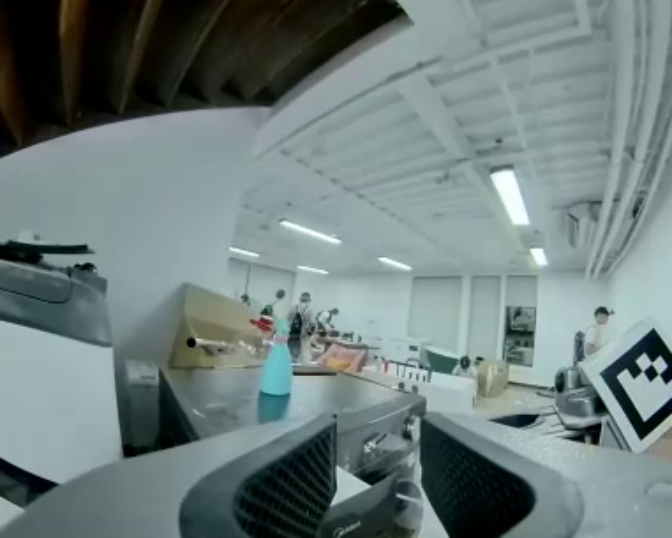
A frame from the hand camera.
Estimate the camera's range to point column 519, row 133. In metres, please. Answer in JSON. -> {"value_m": 1.443}
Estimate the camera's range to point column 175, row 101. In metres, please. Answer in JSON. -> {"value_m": 1.448}
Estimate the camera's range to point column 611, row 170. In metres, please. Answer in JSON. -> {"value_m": 1.256}
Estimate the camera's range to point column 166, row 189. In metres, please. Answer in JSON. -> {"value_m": 1.546}
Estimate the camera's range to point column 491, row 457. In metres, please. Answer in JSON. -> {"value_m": 0.061}
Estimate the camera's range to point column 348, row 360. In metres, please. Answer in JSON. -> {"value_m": 3.607}
